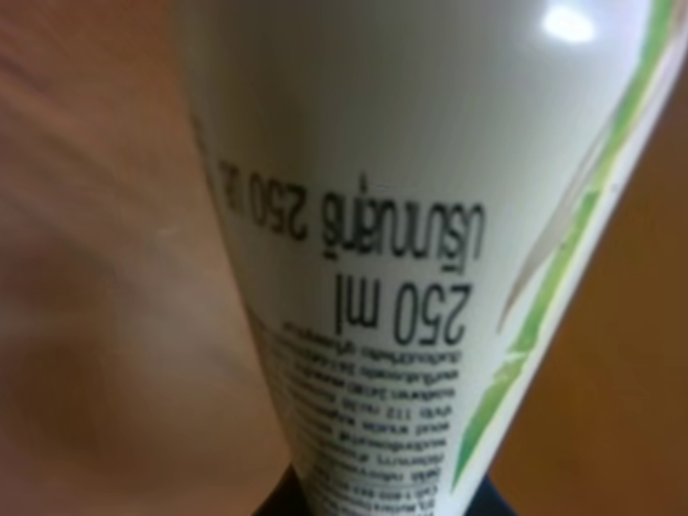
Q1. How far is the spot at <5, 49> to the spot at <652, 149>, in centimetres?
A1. about 42.1 centimetres

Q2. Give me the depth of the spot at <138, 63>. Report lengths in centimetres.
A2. about 28.2 centimetres

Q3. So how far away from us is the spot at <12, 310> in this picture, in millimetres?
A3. about 240 millimetres

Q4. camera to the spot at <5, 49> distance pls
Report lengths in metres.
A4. about 0.248 metres

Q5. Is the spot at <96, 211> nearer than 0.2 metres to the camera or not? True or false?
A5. false

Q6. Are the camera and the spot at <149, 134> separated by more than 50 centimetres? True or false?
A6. false

